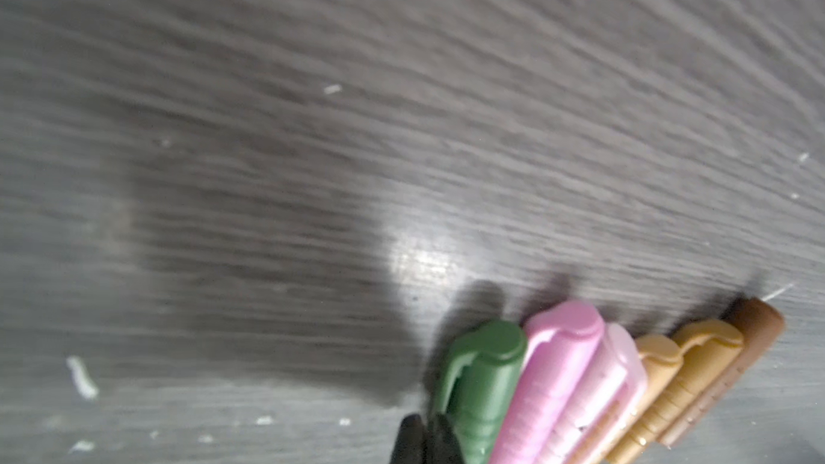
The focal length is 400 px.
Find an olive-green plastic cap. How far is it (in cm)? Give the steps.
Pixel: (481, 386)
Edges: (434, 383), (506, 409)
Apparent size = √((506 − 434)² + (409 − 383)²) = 77 px
Actual size ≈ 1.8 cm
Distance from the camera = focal length × actual size / apparent size = 400 × 1.8 / 77 = 9.4 cm
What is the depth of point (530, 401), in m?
0.100
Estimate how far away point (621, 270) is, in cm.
10.1
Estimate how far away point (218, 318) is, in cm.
7.1
